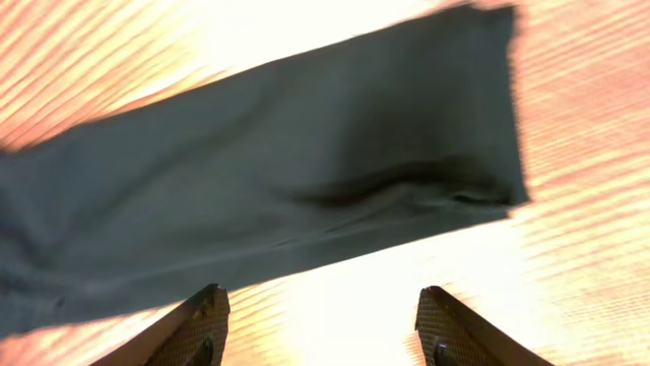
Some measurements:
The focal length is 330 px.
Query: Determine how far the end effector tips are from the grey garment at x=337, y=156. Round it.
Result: roughly 15 cm
